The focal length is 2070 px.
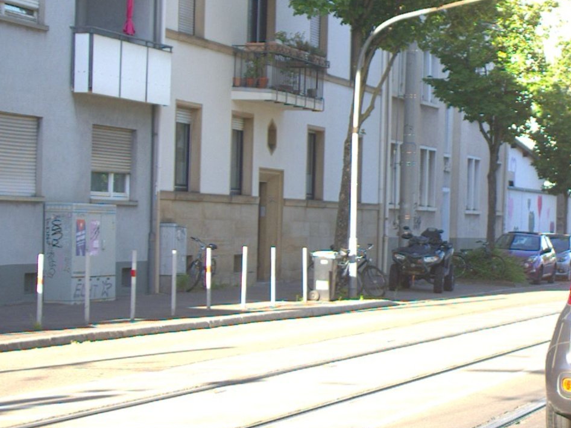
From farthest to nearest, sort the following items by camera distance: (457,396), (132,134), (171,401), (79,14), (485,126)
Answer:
(485,126) > (132,134) > (79,14) > (457,396) > (171,401)

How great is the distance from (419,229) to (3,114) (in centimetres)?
2062

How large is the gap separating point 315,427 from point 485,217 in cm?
5198

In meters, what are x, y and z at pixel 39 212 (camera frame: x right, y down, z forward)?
(-3.94, -0.02, 33.09)

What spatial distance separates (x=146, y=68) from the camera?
36337mm

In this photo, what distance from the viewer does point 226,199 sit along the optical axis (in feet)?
138

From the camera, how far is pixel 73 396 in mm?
17585

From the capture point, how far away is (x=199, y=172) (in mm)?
41390

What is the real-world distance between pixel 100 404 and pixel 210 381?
2.65m

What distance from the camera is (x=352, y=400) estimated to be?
58.7ft

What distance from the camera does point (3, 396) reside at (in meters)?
17.5

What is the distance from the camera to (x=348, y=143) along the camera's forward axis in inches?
1998

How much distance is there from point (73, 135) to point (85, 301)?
2.78 meters

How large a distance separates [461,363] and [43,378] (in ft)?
17.2

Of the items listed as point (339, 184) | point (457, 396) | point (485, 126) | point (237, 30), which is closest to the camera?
point (457, 396)

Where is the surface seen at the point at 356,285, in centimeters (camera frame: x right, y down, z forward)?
(138, 138, 4007)

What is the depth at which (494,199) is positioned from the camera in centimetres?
6882

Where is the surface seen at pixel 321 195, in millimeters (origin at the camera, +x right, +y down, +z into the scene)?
(832, -448, 48583)

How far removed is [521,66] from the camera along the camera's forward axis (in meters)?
57.7

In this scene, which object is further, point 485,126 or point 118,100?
point 485,126

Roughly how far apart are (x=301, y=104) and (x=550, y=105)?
40.9 feet

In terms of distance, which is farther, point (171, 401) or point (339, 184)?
point (339, 184)

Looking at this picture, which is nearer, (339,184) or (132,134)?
(132,134)
